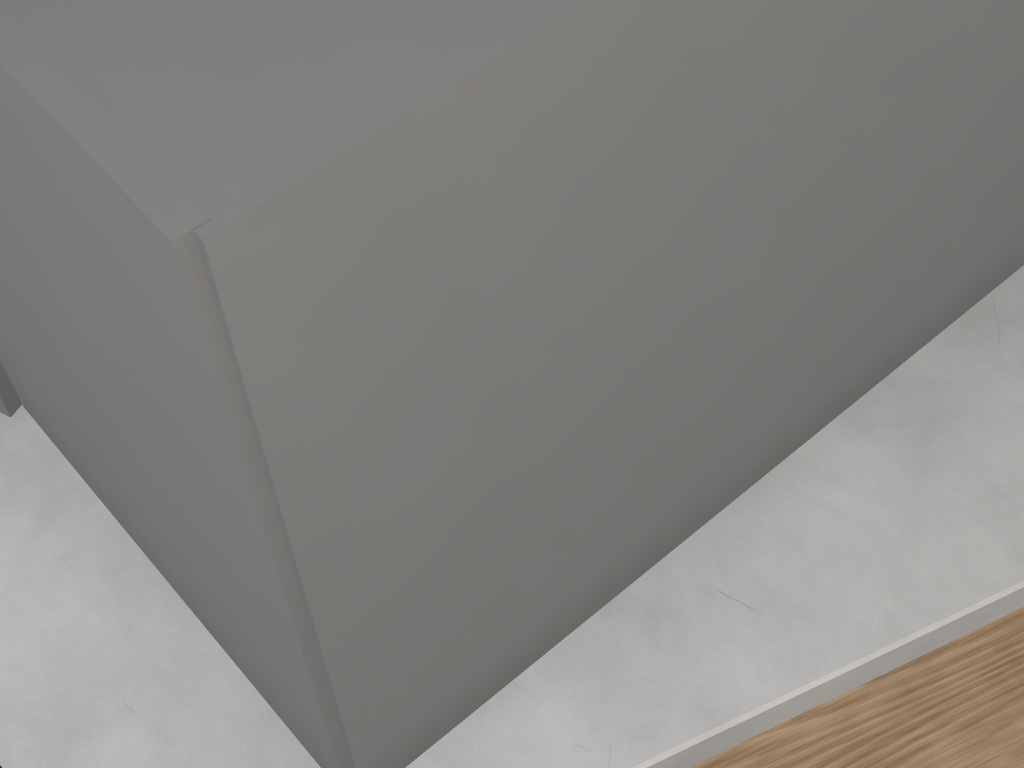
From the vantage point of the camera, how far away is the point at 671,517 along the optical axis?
2.151 ft

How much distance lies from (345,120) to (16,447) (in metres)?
0.428

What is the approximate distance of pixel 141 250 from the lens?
36.1cm

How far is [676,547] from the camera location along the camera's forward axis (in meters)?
0.685

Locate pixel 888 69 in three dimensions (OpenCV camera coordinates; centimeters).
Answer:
(12.6, -10.6, 51.6)

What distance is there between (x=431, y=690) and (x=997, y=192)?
32.6cm

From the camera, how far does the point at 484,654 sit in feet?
1.998

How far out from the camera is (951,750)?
134.7cm

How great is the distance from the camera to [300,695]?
562 millimetres

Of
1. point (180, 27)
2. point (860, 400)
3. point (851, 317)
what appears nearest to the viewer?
point (180, 27)

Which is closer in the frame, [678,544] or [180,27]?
[180,27]

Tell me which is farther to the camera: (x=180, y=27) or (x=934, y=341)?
(x=934, y=341)

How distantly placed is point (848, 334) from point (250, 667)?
0.288 metres

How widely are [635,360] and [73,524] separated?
1.000ft

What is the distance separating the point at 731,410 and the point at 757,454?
0.064 metres

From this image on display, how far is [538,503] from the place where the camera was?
0.550 m

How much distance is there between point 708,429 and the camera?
0.618 m

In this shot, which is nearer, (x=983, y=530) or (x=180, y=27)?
(x=180, y=27)

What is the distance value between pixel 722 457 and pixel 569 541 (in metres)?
0.093

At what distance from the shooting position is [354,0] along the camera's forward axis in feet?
1.236

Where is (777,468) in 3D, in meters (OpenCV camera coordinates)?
(0.122, 0.039, 0.708)

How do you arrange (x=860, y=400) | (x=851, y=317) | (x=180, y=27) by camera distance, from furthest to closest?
(x=860, y=400)
(x=851, y=317)
(x=180, y=27)

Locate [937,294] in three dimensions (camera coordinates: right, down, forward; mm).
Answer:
(196, -41, 708)
